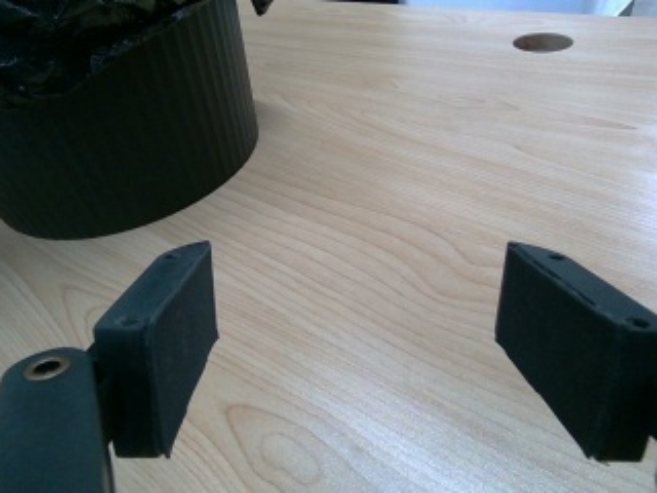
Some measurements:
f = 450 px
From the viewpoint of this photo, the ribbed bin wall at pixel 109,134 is 0.227 m away.
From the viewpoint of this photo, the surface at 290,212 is 0.262 m away.
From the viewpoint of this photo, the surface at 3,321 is 0.222 m away.
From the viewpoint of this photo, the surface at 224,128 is 0.277 m away.
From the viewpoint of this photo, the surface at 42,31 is 0.173 m away.
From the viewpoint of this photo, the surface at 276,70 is 0.434 m away.
